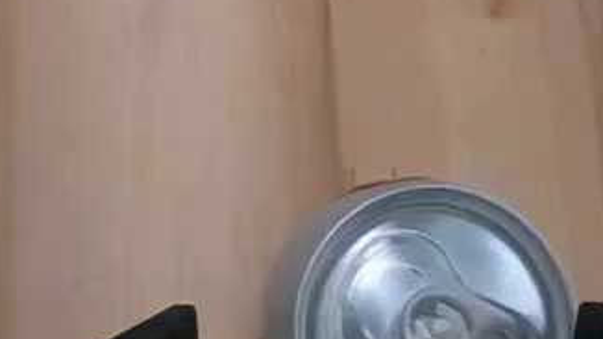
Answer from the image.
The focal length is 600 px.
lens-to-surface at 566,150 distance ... 252 millimeters
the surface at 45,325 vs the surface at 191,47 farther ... the surface at 191,47
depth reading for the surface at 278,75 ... 250 millimeters
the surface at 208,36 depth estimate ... 252 millimeters
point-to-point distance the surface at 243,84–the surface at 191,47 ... 26 millimeters
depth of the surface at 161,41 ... 250 millimeters
